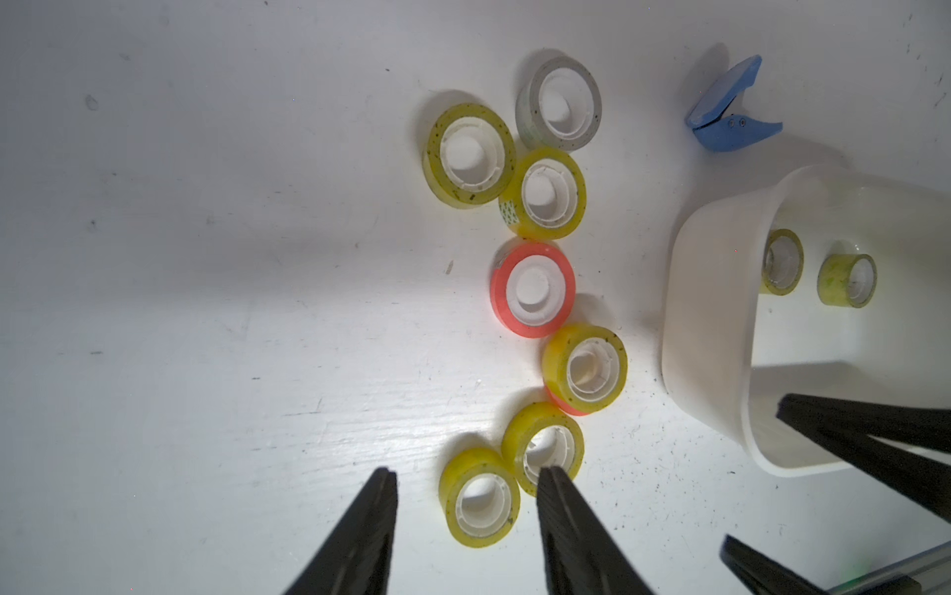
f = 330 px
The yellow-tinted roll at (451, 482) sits 188 millimetres from the camera.
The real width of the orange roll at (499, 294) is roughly 53 millimetres.
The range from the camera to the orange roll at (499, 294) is 193 millimetres.
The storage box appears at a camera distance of 197 millimetres.
